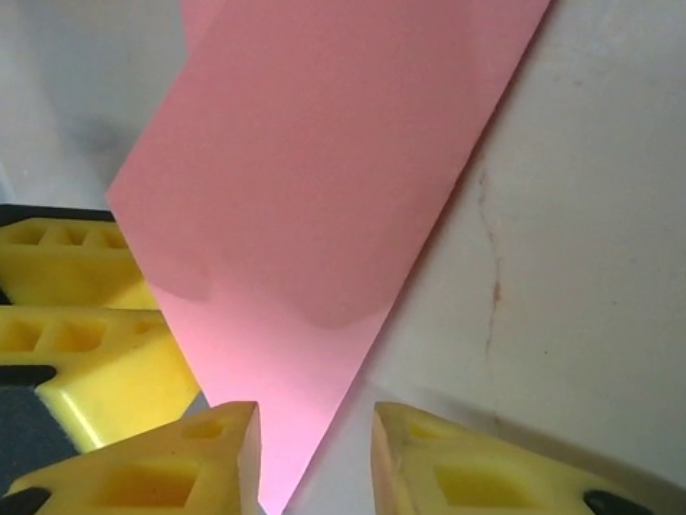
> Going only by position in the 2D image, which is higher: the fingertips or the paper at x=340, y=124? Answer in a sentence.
The paper at x=340, y=124 is higher in the 2D image.
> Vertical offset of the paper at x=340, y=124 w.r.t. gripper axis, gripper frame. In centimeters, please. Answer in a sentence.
In the gripper's frame, the paper at x=340, y=124 sits relative to its pointing line, up or down, at 4.5 centimeters up.
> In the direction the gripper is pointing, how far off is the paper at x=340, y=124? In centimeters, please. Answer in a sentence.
The forward distance from the fingertips along the gripper's pointing direction to the paper at x=340, y=124 is 2.2 centimeters.
